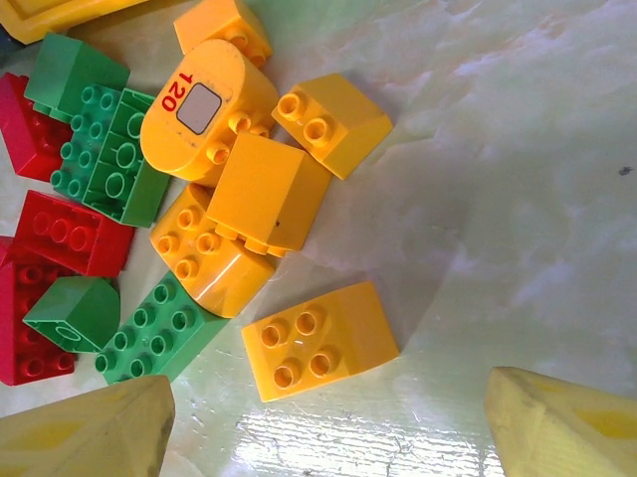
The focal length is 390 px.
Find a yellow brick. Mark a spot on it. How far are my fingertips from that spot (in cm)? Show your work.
Where the fingertips would meet: at (328, 390), depth ≈ 9.3 cm
Yellow brick: at (332, 337), depth ≈ 14.6 cm
Ahead = object depth - fingertip depth = 14.6 - 9.3 = 5.3 cm
Right of the fingertips ≈ 0.3 cm
Down from the fingertips ≈ 0.0 cm
Straight-line distance = √(ahead² + right² + down²) = √(5.3² + 0.3² + 0.0²) = 5.3 cm
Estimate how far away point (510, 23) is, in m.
0.152
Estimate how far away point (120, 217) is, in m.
0.192
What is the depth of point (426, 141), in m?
0.160
